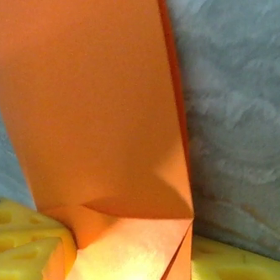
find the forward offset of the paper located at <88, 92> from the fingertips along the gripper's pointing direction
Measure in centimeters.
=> 3 centimeters
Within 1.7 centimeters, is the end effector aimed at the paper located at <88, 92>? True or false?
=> false
